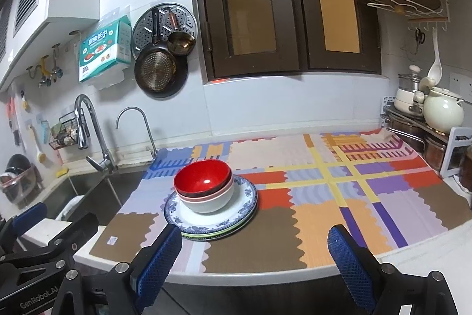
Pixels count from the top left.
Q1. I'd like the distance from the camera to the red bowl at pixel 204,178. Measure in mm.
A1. 448

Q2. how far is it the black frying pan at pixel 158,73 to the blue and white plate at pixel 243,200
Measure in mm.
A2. 553

